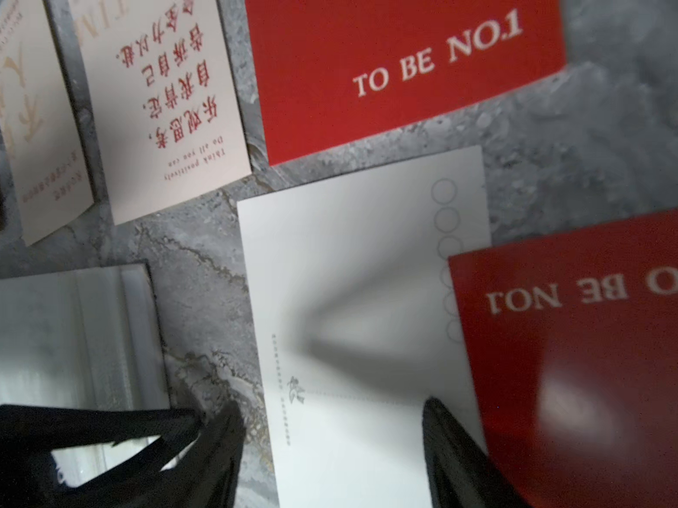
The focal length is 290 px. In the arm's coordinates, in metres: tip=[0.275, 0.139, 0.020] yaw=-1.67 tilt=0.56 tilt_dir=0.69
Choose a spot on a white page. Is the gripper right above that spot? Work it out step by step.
White page: pixel (351, 240)
Spot straight below the gripper: (354, 394)
Gap right in the image ≈ 0.000 m
Gap up in the image ≈ 0.054 m
Image right, in the arm's axes = (cos(yaw), sin(yaw)) = (cos(-1.67), sin(-1.67)) = (-0.099, -0.995)
Image up, in the arm's axes = (-sin(yaw), cos(yaw)) = (0.995, -0.099)
Move = gap right × image right + gap up × image up = 0.000 × (-0.099, -0.995) + 0.054 × (0.995, -0.099) = (0.054, -0.005) m
Target = tip + move = (0.275, 0.139) + (0.054, -0.005) = (0.329, 0.134) m
Distance to move = √(0.054² + (-0.005)²) = 0.054 m
Lined up (within 0.02 m)? 0.054 ≥ 0.02, so no
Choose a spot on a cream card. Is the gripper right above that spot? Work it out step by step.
Cream card: pixel (14, 40)
Spot straight below the gripper: (354, 394)
Gap right in the image ≈ -0.234 m
Gap up in the image ≈ 0.172 m
Image right, in the arm's axes = (cos(yaw), sin(yaw)) = (cos(-1.67), sin(-1.67)) = (-0.099, -0.995)
Image up, in the arm's axes = (-sin(yaw), cos(yaw)) = (0.995, -0.099)
Move = gap right × image right + gap up × image up = -0.234 × (-0.099, -0.995) + 0.172 × (0.995, -0.099) = (0.194, 0.216) m
Target = tip + move = (0.275, 0.139) + (0.194, 0.216) = (0.469, 0.355) m
Distance to move = √(0.194² + 0.216²) = 0.290 m
Lined up (within 0.02 m)? 0.290 ≥ 0.02, so no
